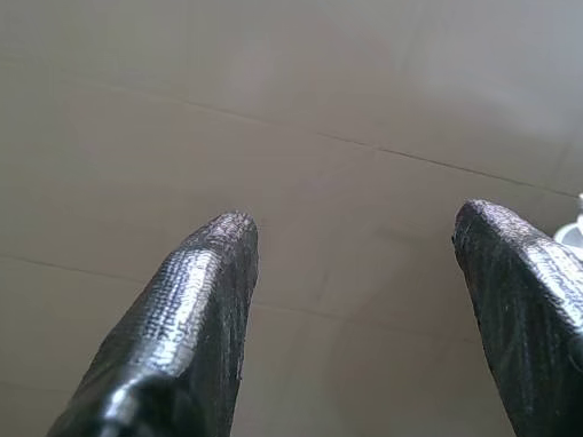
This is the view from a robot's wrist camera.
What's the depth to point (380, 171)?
45.7 cm.

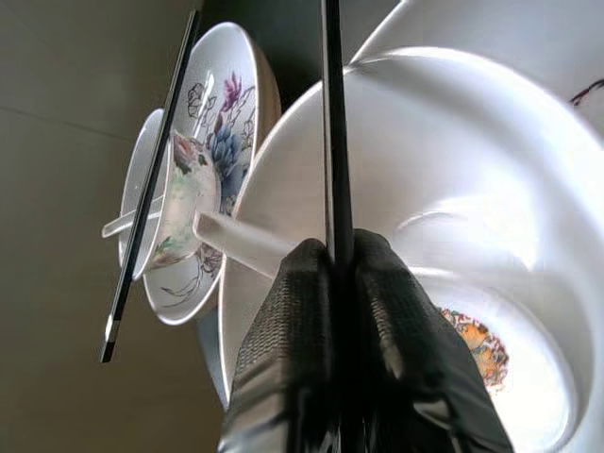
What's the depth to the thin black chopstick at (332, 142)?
9.4 cm.

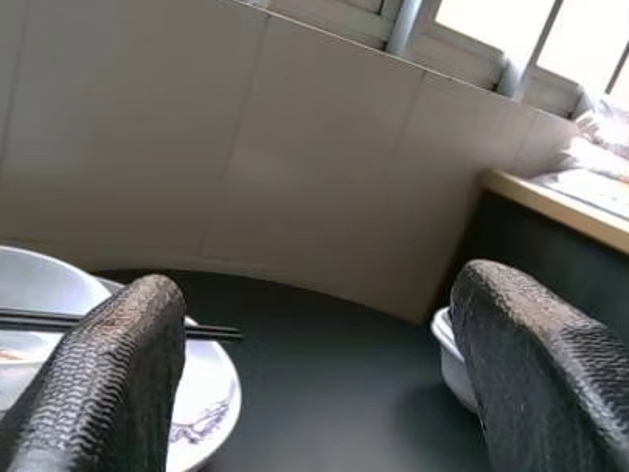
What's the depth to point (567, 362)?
7.0 cm.

